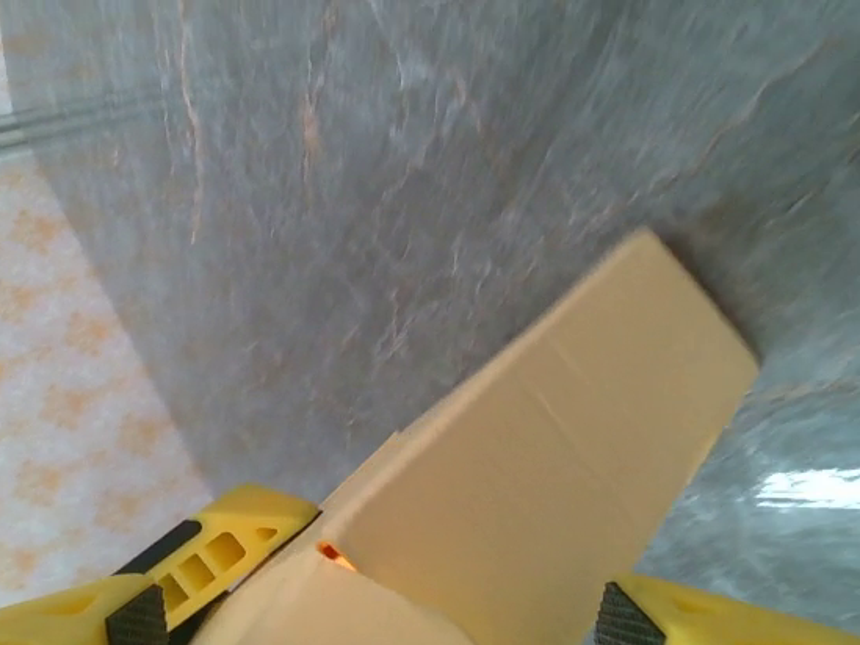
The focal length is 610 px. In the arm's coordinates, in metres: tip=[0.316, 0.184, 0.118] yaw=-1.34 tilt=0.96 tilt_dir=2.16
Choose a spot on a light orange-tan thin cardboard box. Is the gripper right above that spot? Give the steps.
Light orange-tan thin cardboard box: at (484, 528)
Going straight down, the gripper lands at: (504, 512)
Offset right in the picture ≈ 0.000 m
Offset up in the picture ≈ -0.002 m
Picture right, in the arm's axes = (cos(yaw), sin(yaw)) = (cos(-1.34), sin(-1.34)) = (0.229, -0.973)
Picture up, in the arm's axes = (-sin(yaw), cos(yaw)) = (0.973, 0.229)
Move = offset right · picture right + offset up · picture up = 0.000 · (0.229, -0.973) + (-0.002) · (0.973, 0.229) = (-0.002, 0.000) m
New position = tip + move = (0.316, 0.184) + (-0.002, 0.000) = (0.314, 0.184) m
Distance to move = √((-0.002)² + 0.000²) = 0.002 m
Lined up (within 0.02 m)? 0.002 < 0.02, so yes
